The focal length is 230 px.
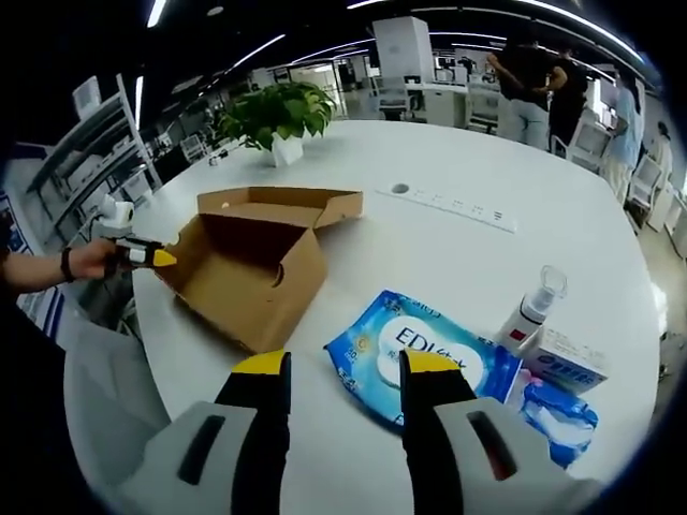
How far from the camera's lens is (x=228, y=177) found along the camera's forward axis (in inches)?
30.96

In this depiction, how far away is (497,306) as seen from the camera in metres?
0.233

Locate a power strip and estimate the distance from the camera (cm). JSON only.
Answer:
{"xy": [455, 206], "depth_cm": 38.4}

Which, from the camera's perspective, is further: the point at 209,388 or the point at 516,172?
the point at 516,172

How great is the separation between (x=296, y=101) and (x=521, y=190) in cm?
62.5

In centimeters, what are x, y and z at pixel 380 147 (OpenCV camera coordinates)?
(11.4, -33.7, 65.7)

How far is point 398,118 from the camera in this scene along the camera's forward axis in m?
2.826

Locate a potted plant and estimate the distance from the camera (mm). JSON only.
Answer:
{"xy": [277, 117], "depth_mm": 550}

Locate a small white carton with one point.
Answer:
(568,362)

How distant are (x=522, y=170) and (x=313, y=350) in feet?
2.146

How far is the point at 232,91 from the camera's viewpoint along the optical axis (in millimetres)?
4250

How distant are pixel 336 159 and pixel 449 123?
8.409 feet

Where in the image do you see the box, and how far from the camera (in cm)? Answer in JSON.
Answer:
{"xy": [253, 268], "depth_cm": 36.1}

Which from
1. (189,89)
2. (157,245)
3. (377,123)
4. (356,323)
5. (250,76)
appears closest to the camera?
(356,323)

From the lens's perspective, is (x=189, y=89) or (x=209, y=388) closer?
(x=209, y=388)

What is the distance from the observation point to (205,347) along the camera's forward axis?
0.885 feet

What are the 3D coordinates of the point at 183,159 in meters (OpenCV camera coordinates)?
(-2.050, -1.202, 2.158)

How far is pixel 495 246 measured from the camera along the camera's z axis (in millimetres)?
299

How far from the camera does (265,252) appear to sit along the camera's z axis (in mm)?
373

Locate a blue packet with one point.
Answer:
(553,412)

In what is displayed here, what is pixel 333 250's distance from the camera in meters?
0.363

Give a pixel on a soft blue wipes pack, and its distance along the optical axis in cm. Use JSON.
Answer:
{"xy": [370, 371], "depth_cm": 18.4}

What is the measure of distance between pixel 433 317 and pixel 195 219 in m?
0.440
